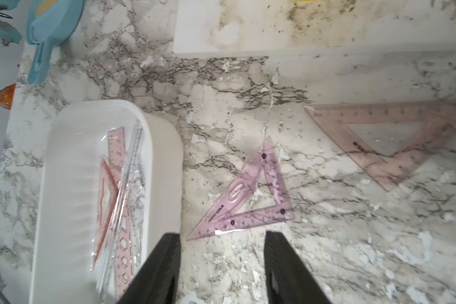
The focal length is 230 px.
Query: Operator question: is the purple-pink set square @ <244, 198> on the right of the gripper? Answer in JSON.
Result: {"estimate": true}
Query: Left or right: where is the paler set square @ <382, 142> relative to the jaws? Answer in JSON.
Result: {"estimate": "right"}
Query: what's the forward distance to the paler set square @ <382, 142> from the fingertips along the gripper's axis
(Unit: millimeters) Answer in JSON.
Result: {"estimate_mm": 86}
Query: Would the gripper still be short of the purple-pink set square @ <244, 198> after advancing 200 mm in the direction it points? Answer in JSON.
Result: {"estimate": false}
